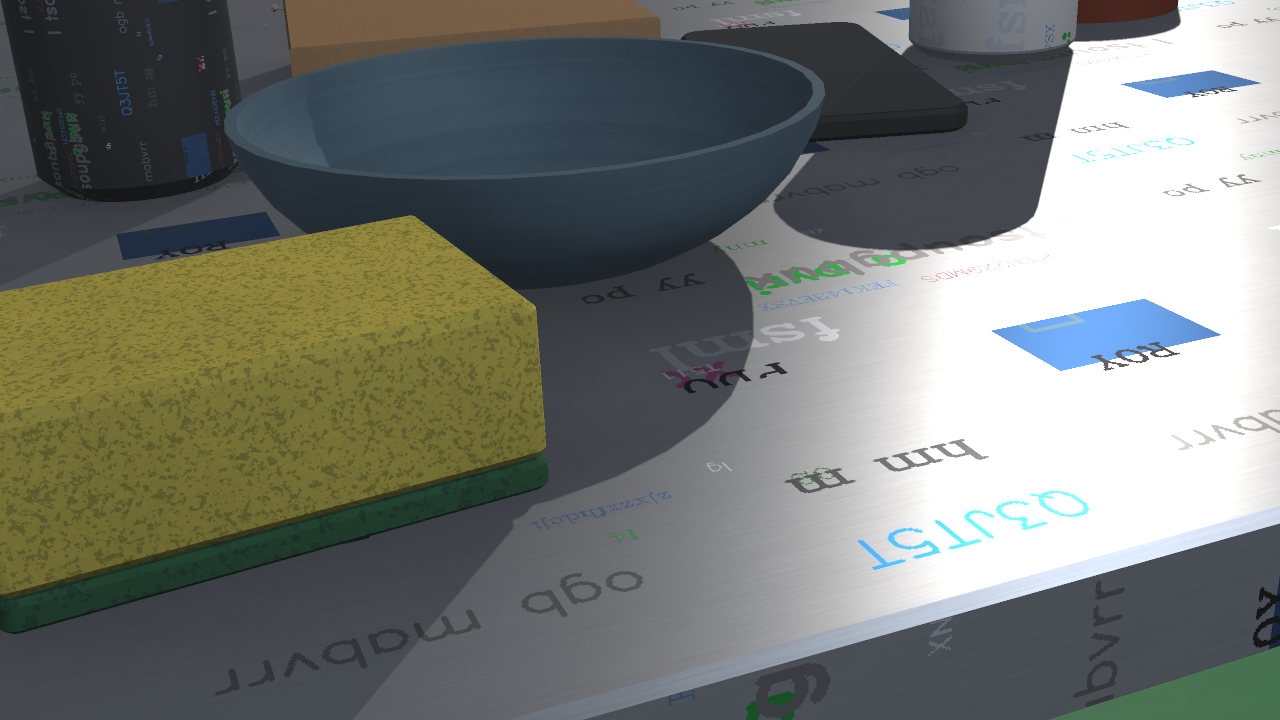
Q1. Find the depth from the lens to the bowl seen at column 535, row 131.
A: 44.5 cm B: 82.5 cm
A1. A

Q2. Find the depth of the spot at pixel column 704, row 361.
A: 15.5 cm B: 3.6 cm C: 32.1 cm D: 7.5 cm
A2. C

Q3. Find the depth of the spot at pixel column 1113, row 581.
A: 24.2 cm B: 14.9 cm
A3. A

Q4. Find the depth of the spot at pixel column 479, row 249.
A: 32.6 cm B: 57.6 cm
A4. A

